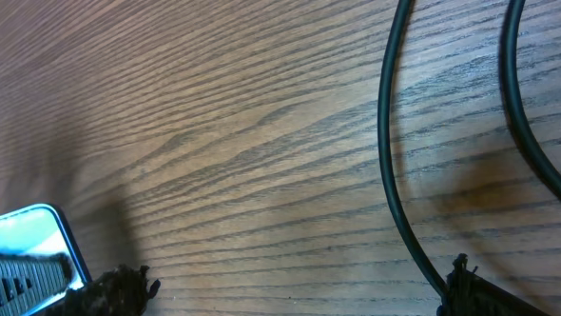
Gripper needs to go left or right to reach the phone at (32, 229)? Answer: left
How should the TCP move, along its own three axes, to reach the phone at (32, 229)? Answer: 15.5 cm to the left; 3.5 cm down; 7.5 cm forward
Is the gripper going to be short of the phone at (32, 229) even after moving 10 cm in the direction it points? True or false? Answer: false
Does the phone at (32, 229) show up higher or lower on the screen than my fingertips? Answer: higher
